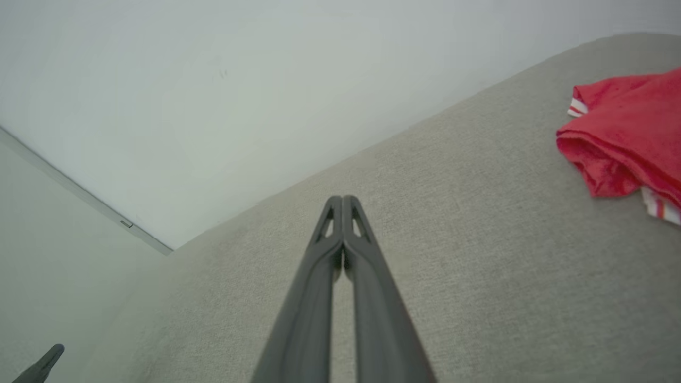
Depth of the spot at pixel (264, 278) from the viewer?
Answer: 343 millimetres
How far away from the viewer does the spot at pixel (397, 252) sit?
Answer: 254 millimetres
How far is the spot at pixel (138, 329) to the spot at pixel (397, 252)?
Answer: 488 millimetres
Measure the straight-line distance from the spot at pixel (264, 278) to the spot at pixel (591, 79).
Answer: 465 millimetres
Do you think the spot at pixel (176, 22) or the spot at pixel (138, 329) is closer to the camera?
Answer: the spot at pixel (138, 329)
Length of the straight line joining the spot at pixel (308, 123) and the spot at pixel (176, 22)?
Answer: 340 millimetres
